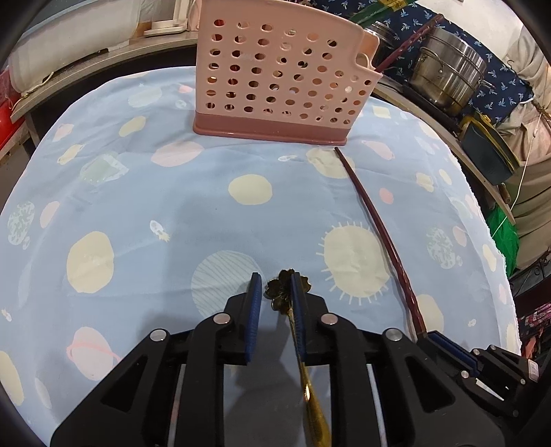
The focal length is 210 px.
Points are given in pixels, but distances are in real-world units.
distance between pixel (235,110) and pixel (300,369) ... 8.6 in
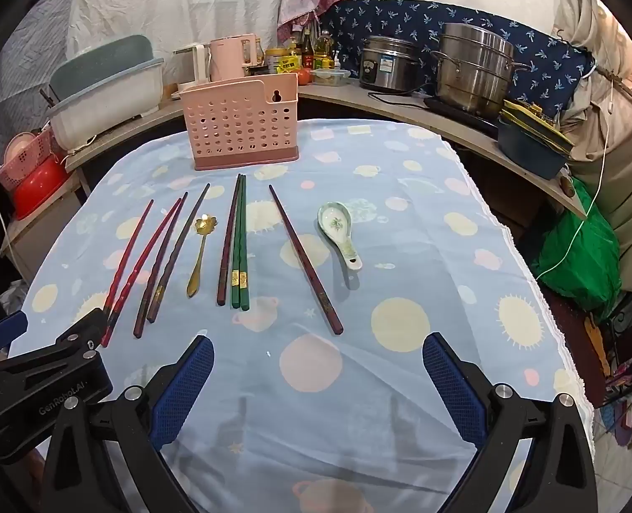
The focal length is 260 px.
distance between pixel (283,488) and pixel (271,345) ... 4.4 in
